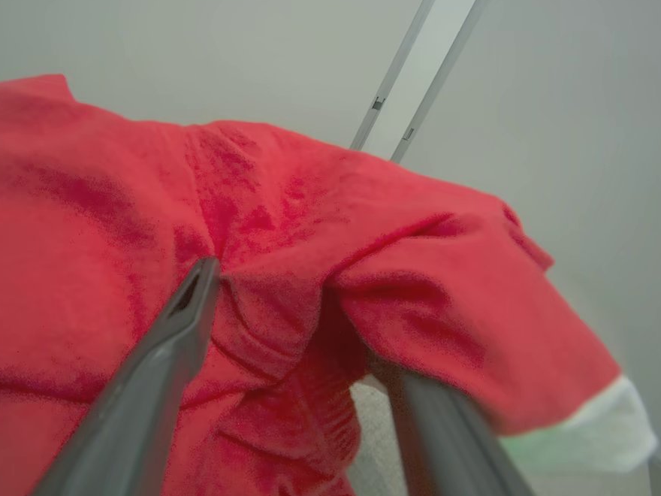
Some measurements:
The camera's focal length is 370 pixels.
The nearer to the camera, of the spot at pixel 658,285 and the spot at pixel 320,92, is the spot at pixel 658,285.
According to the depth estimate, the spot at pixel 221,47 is 25.2 in from the camera.
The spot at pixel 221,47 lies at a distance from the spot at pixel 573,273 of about 29.9 in.
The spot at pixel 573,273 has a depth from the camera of 28.0 in.
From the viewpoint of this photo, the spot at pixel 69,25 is 17.1 in away.
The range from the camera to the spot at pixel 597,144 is 26.4 in.
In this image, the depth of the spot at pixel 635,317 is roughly 26.0 in.
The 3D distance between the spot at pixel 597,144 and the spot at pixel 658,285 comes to 10.0 in.
